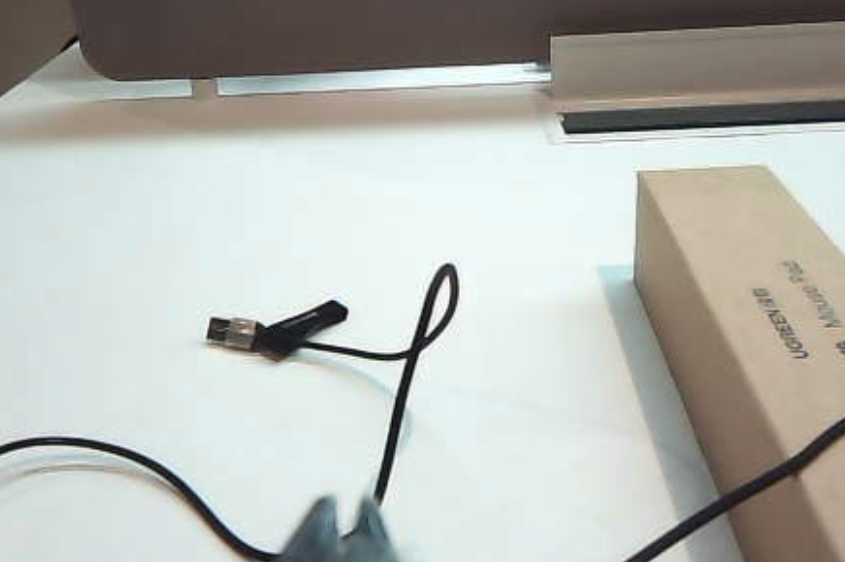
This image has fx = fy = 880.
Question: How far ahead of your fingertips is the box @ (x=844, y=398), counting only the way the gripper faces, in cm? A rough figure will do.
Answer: Something like 15 cm.

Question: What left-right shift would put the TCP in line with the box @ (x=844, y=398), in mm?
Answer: Just about 140 mm right.

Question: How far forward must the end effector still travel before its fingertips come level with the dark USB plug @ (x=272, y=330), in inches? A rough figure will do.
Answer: Estimated 11 in.

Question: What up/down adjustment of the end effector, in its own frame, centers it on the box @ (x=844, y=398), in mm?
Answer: It's 123 mm down in the gripper's frame.

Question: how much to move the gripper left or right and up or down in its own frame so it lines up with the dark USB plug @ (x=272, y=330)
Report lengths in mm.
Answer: Go 73 mm left and 205 mm down.

